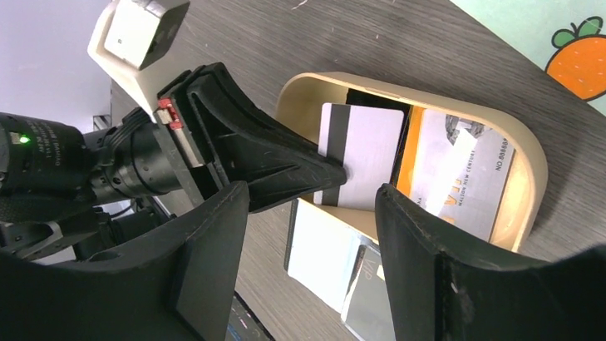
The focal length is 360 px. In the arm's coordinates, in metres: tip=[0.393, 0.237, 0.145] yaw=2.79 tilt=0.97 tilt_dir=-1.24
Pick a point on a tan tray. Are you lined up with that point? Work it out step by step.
Tan tray: at (314, 89)
Going straight down, the gripper lands at: (431, 149)
Offset right in the picture ≈ -0.098 m
Offset up in the picture ≈ 0.038 m
Picture right, in the arm's axes = (cos(yaw), sin(yaw)) = (cos(2.79), sin(2.79)) = (-0.939, 0.344)
Picture up, in the arm's axes = (-sin(yaw), cos(yaw)) = (-0.344, -0.939)
Move = offset right × picture right + offset up × picture up = -0.098 × (-0.939, 0.344) + 0.038 × (-0.344, -0.939) = (0.079, -0.069) m
New position = tip + move = (0.393, 0.237) + (0.079, -0.069) = (0.472, 0.168) m
Distance to move = √(0.079² + (-0.069)²) = 0.105 m
Lined up (within 0.02 m)? 0.105 ≥ 0.02, so no
